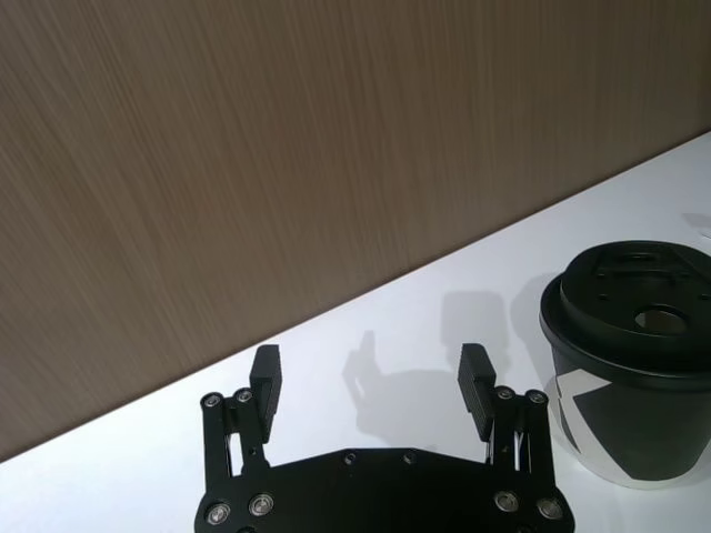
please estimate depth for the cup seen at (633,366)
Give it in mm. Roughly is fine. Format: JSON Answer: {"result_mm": 186}
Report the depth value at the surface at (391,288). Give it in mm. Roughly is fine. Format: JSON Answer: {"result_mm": 433}
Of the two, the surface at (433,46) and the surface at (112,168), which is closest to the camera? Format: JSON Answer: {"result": "surface at (112,168)"}
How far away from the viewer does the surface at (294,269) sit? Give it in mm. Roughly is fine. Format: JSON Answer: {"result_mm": 394}
